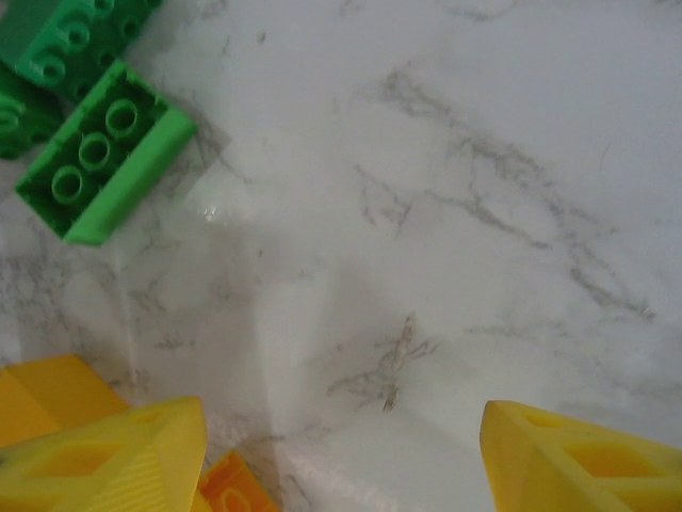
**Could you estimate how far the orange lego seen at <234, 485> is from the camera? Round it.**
approx. 0.14 m

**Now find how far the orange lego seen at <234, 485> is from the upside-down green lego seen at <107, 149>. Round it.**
approx. 0.13 m

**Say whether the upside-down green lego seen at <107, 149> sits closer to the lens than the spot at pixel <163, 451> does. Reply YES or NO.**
NO

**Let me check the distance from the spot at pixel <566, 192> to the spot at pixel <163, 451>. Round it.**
approx. 0.14 m

